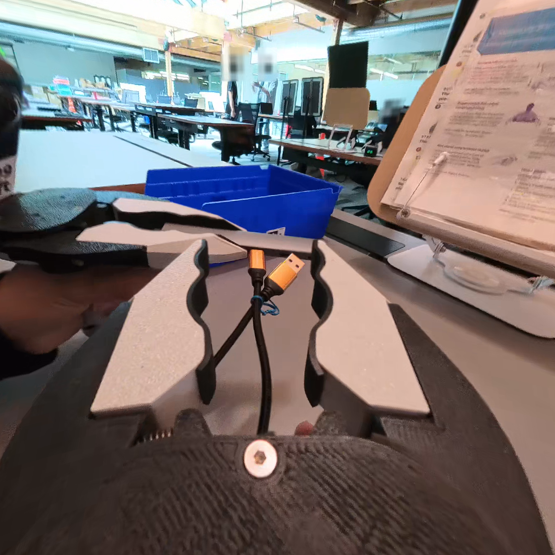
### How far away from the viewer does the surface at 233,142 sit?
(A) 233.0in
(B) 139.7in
(B)

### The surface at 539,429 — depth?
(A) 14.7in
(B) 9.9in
(B)

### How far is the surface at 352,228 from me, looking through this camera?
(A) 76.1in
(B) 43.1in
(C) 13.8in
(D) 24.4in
(D)

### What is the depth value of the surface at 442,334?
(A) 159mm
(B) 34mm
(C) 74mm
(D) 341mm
(D)

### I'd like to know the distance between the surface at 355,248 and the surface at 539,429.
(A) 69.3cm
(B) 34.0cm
(B)

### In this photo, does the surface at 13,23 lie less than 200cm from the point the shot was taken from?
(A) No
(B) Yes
(A)

